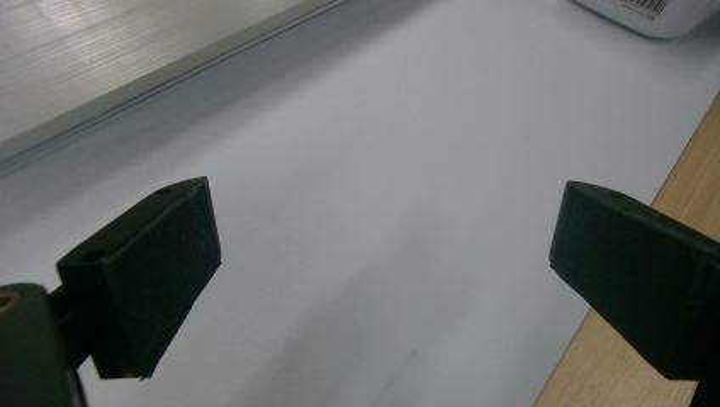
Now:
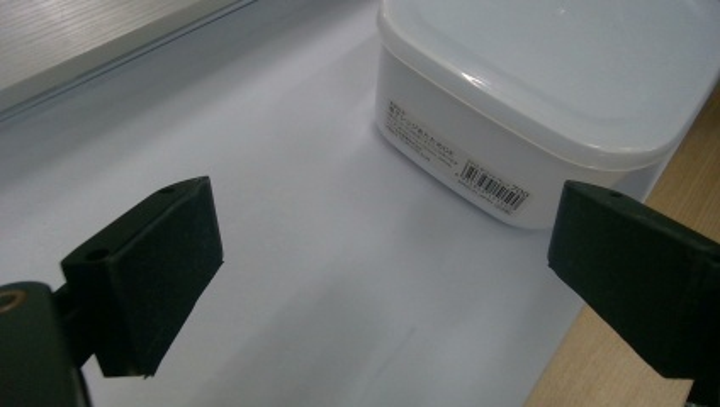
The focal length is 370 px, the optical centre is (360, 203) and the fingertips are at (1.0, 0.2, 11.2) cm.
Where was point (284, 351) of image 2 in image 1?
[295, 371]
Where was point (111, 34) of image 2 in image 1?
[135, 74]
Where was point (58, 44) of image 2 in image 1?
[87, 84]
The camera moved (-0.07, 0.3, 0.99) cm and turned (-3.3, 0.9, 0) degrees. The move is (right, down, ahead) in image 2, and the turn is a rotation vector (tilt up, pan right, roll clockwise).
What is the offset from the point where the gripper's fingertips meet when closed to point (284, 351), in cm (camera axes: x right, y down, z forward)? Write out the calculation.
Same point in image 1: (295, 371)
Lens distortion: small
Corrected for the turn = (295, 371) rotated by (3.3, -0.9, 0) degrees = (291, 346)
Parallax in x = 291 - 284 = 7 px, too small to triangulate
Depth ~ 13.3 cm
Right of the camera = (x - centre x) * depth / focal length = (284 - 360) * 13.3 / 370 = -2.7 cm
Down from the camera = (y - centre y) * depth / focal length = (351 - 203) * 13.3 / 370 = 5.3 cm
Offset = (right, down, depth) - fingertips = (-2.7, 5.3, 13.3) - (1.0, 0.2, 11.2) = (-3.7, 5.1, 2.1) cm
Would closing now pinch that exact spot? no
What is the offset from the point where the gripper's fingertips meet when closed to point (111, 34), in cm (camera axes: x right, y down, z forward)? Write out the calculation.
Same point in image 1: (135, 74)
Lens distortion: small
Corrected for the turn = (135, 74) rotated by (3.3, -0.9, 0) degrees = (122, 48)
Parallax in y = 48 - 34 = 14 px
Pixels from centre = 48 - 203 = -155 px
Depth = (focal length * move down - pixels from centre * move ahead) / parallax = (370 * 0.3 - (-155) * 0.99) / 14 = (111 - (-153.45)) / 14 = 264.45 / 14 = 18.9 cm
Right of the camera ~ -12.9 cm
Down from the camera ~ -8.8 cm
Offset = (right, down, depth) - fingertips = (-12.9, -8.8, 18.9) - (1.0, 0.2, 11.2) = (-13.9, -9.0, 7.7) cm
Would closing now pinch that exact spot? no
